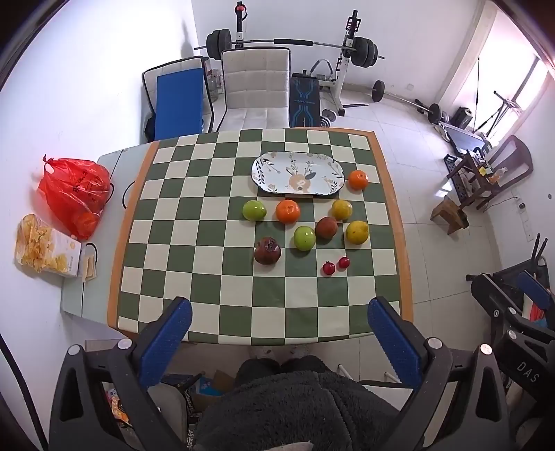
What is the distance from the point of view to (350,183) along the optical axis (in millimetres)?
594

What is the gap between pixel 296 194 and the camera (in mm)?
591

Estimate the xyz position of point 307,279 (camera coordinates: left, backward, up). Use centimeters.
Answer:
(-6.9, -50.9, -10.7)

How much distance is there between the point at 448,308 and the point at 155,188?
188.0 centimetres

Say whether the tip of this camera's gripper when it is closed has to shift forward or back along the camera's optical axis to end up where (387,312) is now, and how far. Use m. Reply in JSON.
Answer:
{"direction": "back", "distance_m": 0.037}

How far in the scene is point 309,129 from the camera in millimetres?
700

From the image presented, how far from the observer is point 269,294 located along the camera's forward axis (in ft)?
1.619

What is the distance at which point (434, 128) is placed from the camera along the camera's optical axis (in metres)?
1.906

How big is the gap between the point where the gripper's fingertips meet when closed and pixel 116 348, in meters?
0.100

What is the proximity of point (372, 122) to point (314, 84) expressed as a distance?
693mm

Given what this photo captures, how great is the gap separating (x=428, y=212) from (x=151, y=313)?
1.872m

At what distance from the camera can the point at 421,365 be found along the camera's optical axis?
2.36 inches

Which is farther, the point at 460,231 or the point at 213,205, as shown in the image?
the point at 460,231

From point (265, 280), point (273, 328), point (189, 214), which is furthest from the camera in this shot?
point (189, 214)

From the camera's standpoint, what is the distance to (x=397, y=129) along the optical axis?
70.41 inches

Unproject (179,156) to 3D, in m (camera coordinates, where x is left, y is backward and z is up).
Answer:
(0.342, -0.640, 0.270)

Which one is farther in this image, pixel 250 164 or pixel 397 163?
pixel 397 163

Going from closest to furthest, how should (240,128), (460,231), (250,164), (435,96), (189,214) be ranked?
(189,214)
(250,164)
(240,128)
(460,231)
(435,96)

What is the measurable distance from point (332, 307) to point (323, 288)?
5.3cm

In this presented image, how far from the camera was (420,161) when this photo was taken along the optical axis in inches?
64.30

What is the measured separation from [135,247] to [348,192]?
25.73 inches

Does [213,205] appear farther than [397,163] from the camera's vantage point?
No

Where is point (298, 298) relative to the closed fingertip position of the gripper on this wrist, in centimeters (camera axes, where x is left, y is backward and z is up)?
(-4.5, -36.1, -11.5)

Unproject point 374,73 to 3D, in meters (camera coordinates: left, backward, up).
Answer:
(-1.097, -1.736, 1.871)

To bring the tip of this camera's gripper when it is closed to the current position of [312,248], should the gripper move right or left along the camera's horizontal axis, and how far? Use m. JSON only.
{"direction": "right", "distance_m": 0.085}

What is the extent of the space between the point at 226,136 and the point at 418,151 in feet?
6.404

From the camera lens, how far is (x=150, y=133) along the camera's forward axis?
1024 mm
